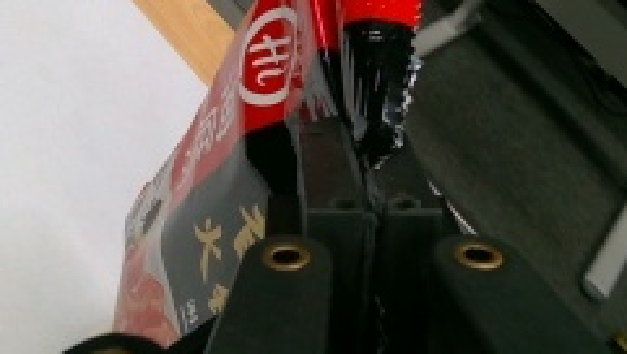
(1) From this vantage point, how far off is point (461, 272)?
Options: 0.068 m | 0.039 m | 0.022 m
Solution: 0.068 m
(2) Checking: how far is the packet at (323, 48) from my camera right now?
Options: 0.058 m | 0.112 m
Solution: 0.112 m
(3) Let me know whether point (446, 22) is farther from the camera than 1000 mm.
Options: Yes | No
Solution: Yes
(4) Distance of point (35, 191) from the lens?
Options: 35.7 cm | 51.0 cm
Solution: 35.7 cm
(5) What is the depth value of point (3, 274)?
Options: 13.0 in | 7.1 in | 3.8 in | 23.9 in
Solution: 13.0 in
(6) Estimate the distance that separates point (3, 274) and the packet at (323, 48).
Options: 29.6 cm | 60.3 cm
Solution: 29.6 cm
